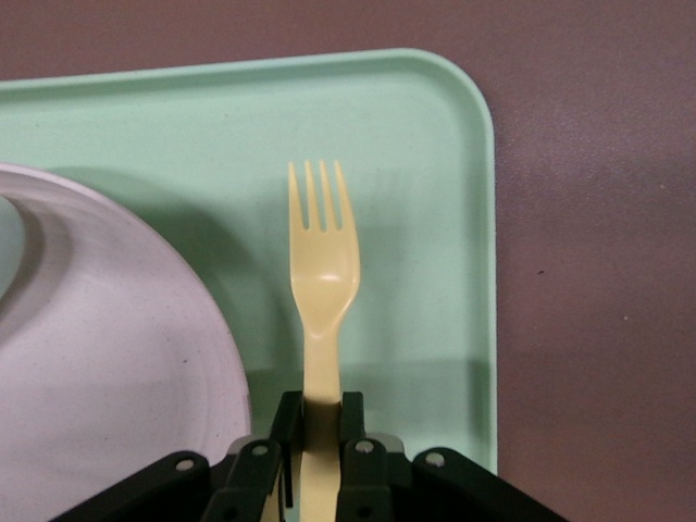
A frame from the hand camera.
Give the 3D distance separating point (498, 489) and the fork at (323, 272). In centimetres, please. Roughly is fine. Say it as you would aloud.
Answer: Eight centimetres.
Distance of the fork at (323, 272) from the lens? In centimetres, please. Roughly is fine. Say it as you would aloud.
Answer: Fifteen centimetres.
Tell me how far it is between point (508, 299) and point (57, 53). In centimetres, please. Roughly is fine. Say it as you would aloud.
Answer: Twenty-one centimetres.
Let me know the depth of point (386, 373). In centimetres, please. Roughly is fine. Say it as you would aloud.
Answer: Eighteen centimetres.
For this image, determine the depth of point (402, 449). In centimetres, please. Roughly is fine. Say it as you would aloud.
Answer: Fourteen centimetres.
What's farther from the viewpoint: point (498, 489) or point (335, 25)?
Answer: Point (335, 25).
How much distance separates the camera from point (57, 53)? In centimetres, please. Roughly is fine. Say it as you would aloud.
Answer: Seventeen centimetres.
Estimate the distance from the camera to point (508, 299). In centimetres, please. Roughly is fine. Say it as you would aloud.
Answer: Eighteen centimetres.
